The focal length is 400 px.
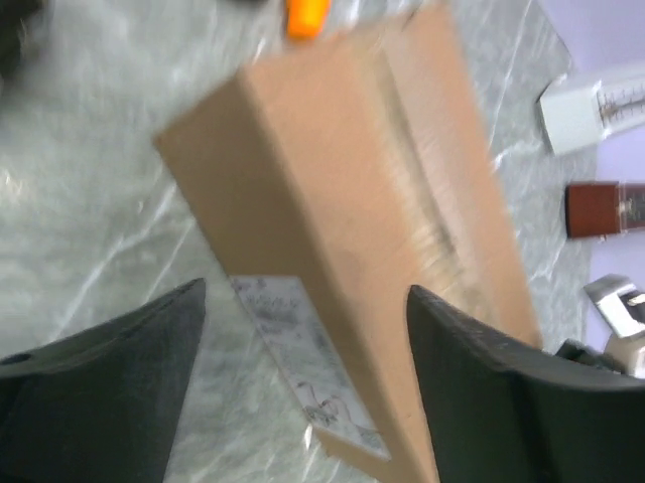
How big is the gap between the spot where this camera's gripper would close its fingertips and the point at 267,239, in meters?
0.054

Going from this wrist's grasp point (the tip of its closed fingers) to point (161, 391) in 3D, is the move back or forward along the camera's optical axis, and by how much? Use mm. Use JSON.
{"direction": "back", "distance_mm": 44}

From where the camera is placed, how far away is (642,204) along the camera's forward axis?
579 millimetres

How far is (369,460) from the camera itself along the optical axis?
253 mm

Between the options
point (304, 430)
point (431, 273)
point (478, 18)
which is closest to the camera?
point (431, 273)

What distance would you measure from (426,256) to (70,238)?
18.7 cm

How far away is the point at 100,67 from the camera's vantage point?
209 millimetres

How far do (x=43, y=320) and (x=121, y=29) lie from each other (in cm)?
16.1

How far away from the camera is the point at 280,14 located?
28.4cm

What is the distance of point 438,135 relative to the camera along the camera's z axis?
22.5 centimetres

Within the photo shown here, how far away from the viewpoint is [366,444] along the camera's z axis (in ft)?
0.796

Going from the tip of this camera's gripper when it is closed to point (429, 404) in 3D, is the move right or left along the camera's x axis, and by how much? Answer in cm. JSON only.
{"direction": "right", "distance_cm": 3.7}

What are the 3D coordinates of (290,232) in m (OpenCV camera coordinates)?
(-0.014, -0.005, 0.178)

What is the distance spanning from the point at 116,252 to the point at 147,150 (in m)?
0.060

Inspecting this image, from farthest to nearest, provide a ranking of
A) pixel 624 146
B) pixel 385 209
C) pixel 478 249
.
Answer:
pixel 624 146 > pixel 478 249 > pixel 385 209

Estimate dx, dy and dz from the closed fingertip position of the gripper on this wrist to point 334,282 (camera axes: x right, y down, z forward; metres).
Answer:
(0.012, -0.001, 0.025)

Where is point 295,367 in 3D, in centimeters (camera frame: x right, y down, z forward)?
(-1.6, 8.1, 25.6)

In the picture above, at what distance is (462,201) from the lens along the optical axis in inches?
9.43

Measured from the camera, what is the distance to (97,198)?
8.17 inches

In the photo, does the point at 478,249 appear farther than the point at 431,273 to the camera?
Yes

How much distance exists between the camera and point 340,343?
0.199 metres

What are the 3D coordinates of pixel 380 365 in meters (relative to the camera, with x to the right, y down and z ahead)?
(0.029, 0.059, 0.192)

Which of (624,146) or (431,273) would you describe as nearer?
(431,273)

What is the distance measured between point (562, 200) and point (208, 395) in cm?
61.7

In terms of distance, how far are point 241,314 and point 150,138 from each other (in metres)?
0.121

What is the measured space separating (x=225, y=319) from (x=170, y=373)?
143 millimetres

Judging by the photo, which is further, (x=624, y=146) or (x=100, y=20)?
(x=624, y=146)
